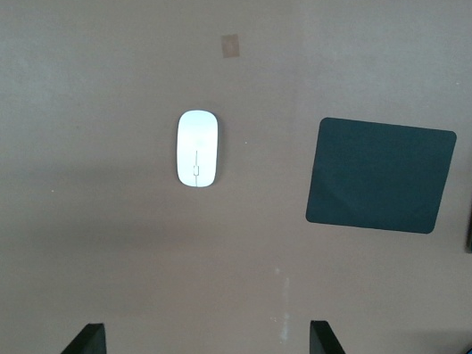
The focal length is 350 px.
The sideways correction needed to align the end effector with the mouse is 4 cm to the left.
